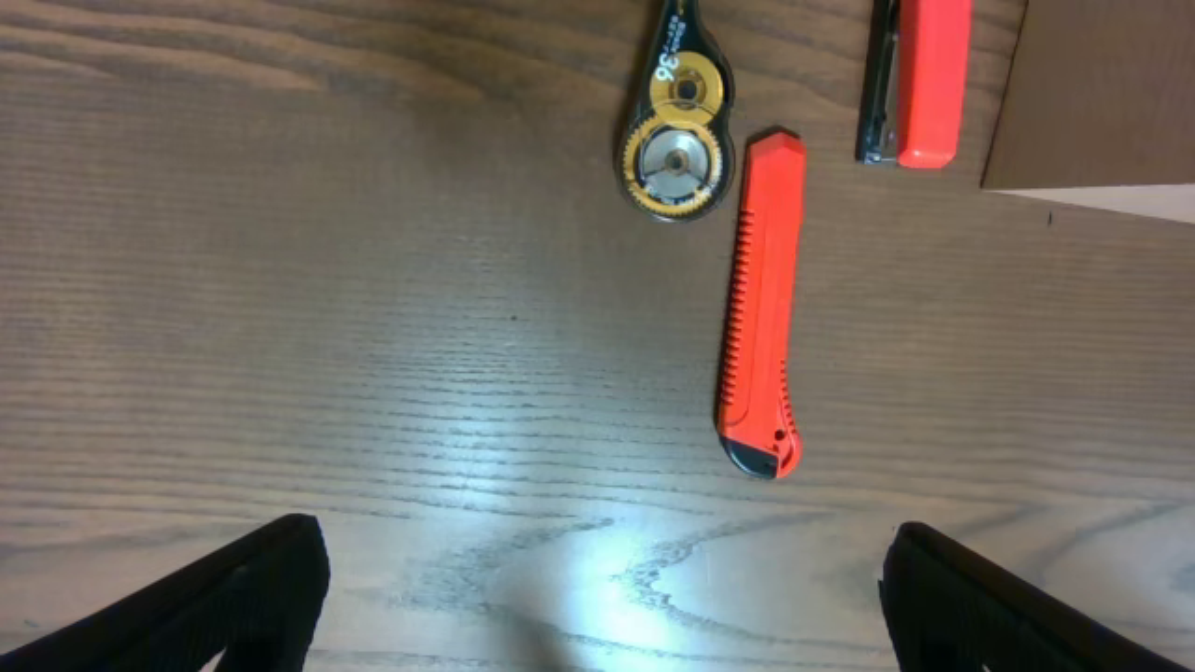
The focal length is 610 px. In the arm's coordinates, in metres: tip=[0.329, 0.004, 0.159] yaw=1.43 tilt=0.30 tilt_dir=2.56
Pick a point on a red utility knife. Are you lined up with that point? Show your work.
Red utility knife: pixel (757, 428)
Going straight down, the gripper lands at: (548, 341)
Error right in the picture ≈ 0.089 m
Error up in the picture ≈ -0.037 m
Picture right, in the arm's axes = (cos(yaw), sin(yaw)) = (cos(1.43), sin(1.43)) = (0.140, 0.990)
Picture up, in the arm's axes = (-sin(yaw), cos(yaw)) = (-0.990, 0.140)
Move = error right · picture right + error up · picture up = 0.089 · (0.140, 0.990) + (-0.037) · (-0.990, 0.140) = (0.049, 0.083) m
New position = tip + move = (0.329, 0.004) + (0.049, 0.083) = (0.378, 0.087) m
Distance to move = √(0.049² + 0.083²) = 0.096 m
Lined up (within 0.02 m)? 0.096 ≥ 0.02, so no
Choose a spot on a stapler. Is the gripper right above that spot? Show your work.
Stapler: pixel (915, 81)
Going straight down, the gripper lands at: (548, 341)
Error right in the picture ≈ 0.131 m
Error up in the picture ≈ 0.102 m
Picture right, in the arm's axes = (cos(yaw), sin(yaw)) = (cos(1.43), sin(1.43)) = (0.140, 0.990)
Picture up, in the arm's axes = (-sin(yaw), cos(yaw)) = (-0.990, 0.140)
Move = error right · picture right + error up · picture up = 0.131 · (0.140, 0.990) + 0.102 · (-0.990, 0.140) = (-0.083, 0.144) m
New position = tip + move = (0.329, 0.004) + (-0.083, 0.144) = (0.246, 0.148) m
Distance to move = √((-0.083)² + 0.144²) = 0.166 m
Lined up (within 0.02 m)? 0.166 ≥ 0.02, so no
